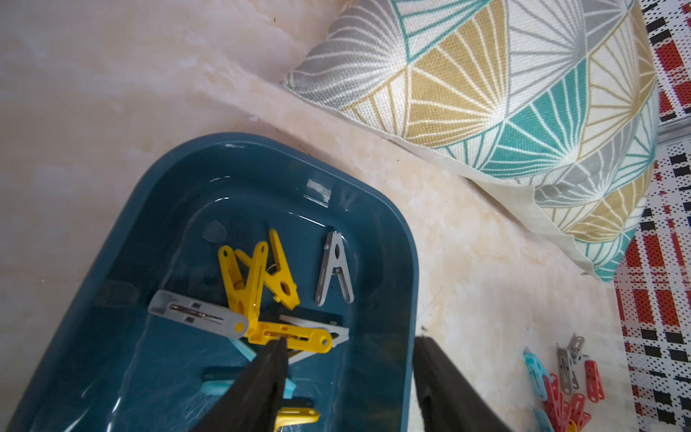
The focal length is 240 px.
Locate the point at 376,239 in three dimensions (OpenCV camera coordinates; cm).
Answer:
(2.2, 2.0, 19.4)

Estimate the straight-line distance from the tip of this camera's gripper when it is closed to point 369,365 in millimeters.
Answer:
97

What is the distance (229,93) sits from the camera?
0.194 metres

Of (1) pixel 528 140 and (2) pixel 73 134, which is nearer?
(2) pixel 73 134

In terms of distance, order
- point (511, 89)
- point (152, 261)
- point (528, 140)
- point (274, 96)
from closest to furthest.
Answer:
1. point (152, 261)
2. point (511, 89)
3. point (528, 140)
4. point (274, 96)

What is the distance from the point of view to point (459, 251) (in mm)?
297

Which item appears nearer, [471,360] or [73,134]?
[73,134]

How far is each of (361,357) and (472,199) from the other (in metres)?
0.246

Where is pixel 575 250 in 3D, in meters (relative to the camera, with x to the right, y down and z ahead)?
(0.270, 0.041, 0.288)

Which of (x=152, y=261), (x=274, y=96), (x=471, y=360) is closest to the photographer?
(x=152, y=261)

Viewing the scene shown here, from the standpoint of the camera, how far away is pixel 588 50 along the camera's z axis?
0.563 ft

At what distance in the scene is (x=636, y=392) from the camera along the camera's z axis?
0.490 metres

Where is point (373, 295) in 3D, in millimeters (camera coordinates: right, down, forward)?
(20, 61, 195)

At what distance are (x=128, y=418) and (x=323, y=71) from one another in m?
0.205

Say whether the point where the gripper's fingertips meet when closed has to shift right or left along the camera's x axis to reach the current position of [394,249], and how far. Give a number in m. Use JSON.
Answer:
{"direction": "right", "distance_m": 0.034}

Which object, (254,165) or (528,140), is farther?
(528,140)

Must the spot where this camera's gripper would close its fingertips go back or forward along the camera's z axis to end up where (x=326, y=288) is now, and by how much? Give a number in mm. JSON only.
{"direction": "forward", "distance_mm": 93}

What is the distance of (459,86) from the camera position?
6.04 inches

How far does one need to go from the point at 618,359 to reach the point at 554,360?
0.858 feet

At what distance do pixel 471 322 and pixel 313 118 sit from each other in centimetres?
27.4

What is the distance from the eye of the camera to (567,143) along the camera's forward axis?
187mm

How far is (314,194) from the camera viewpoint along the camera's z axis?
17.6cm

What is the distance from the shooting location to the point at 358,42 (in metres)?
0.137

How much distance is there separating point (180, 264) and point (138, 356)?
1.94 inches

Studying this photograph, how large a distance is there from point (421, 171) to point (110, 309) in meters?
0.279

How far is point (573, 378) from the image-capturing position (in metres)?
0.356

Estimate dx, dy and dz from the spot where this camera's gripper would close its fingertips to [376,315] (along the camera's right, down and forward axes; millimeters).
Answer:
(21, 23, 90)
